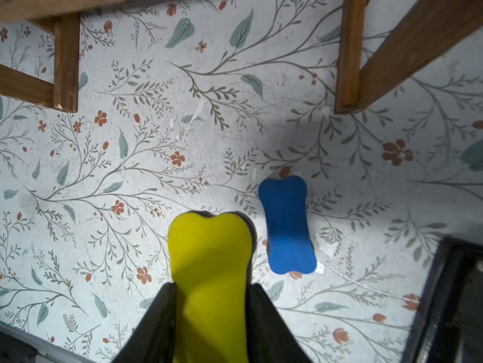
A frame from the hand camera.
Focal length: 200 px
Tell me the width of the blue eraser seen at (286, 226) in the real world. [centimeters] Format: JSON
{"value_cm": 3.0}

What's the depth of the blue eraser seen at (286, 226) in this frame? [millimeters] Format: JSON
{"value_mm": 156}

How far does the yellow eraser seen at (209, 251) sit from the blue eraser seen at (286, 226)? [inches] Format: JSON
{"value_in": 3.5}

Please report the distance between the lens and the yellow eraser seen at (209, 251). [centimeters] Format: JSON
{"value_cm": 8.9}

